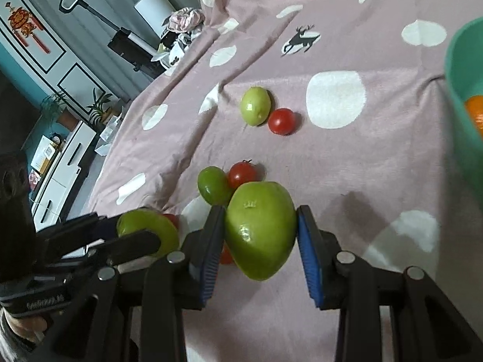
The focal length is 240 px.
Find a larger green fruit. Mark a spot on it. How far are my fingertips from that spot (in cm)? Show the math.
Where the fingertips would meet: at (265, 218), depth ≈ 12.9 cm
Larger green fruit: at (260, 234), depth ≈ 9.9 cm
Forward = object depth − fingertip depth = 9.9 − 12.9 = -3.0 cm
Right of the fingertips ≈ -0.2 cm
Down from the fingertips ≈ -0.1 cm
Straight-line distance = √(forward² + right² + down²) = √((-3.0)² + (-0.2)² + (-0.1)²) = 3.0 cm
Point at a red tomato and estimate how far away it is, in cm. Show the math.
Pixel: (281, 122)
Edges: (268, 121), (296, 121)
Size in pixels = 296 − 268 = 28 px
Real size ≈ 3.1 cm
Depth = focal length × real size ÷ size in pixels = 240 × 3.1 ÷ 28 = 26.6 cm
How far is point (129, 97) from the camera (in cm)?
204.9
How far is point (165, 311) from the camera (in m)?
0.050
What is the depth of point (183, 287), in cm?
6.6
